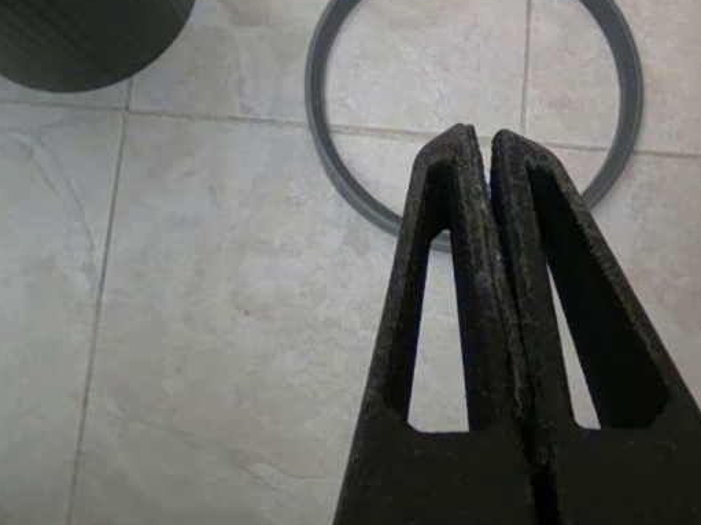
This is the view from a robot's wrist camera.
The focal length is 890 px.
How far off is the surface at <125, 414> from whoever took this picture? Reply in plain English. -> 66.2 centimeters or so.
The surface at <318, 95>: less than 45 centimeters from camera? -> no
Range to the surface at <163, 485>? Reply in plain English. -> Looks like 65.5 centimeters.
How far into the scene is the surface at <290, 217>, counting from the camera? Reply in plain English. -> That's 66.7 centimeters.
How far into the scene is the surface at <198, 506>, counting from the camera? Reply in plain English. -> The surface at <198, 506> sits about 65.2 centimeters away.
From the surface at <25, 320>, how far is the surface at <163, 485>? Reply in plain English. -> I get 16.1 centimeters.
If you measured straight from the surface at <8, 82> to the surface at <198, 506> with a ruler, what would you get? Reply in plain English. -> 35.4 centimeters
